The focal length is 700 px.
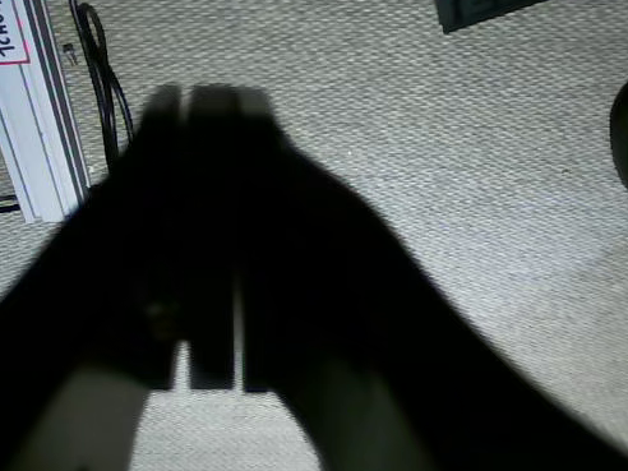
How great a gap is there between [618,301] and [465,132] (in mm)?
410

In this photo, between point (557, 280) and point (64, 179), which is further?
point (557, 280)

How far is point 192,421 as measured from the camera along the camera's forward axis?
1.281m

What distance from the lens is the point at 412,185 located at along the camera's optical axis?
2.742 ft

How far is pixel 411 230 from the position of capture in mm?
889

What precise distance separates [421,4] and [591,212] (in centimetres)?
38.4

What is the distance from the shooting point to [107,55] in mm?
660

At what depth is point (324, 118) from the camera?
75.0cm

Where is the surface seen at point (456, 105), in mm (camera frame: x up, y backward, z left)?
(140, -760, -148)

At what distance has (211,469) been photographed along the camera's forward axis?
140.5 cm

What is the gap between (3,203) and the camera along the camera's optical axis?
2.942 ft

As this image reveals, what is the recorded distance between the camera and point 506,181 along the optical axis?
0.851 m

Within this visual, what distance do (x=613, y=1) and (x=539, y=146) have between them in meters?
0.179

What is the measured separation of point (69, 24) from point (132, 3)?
0.207 feet

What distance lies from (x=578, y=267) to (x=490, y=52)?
380 mm

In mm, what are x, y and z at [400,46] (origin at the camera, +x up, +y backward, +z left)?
(188, -697, -83)

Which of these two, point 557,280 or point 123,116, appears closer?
point 123,116

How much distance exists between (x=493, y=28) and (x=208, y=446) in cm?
95.9

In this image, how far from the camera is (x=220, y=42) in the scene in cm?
66.9

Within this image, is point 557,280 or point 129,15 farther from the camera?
point 557,280

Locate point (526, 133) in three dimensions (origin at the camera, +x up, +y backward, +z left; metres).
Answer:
(0.115, -0.800, -0.230)
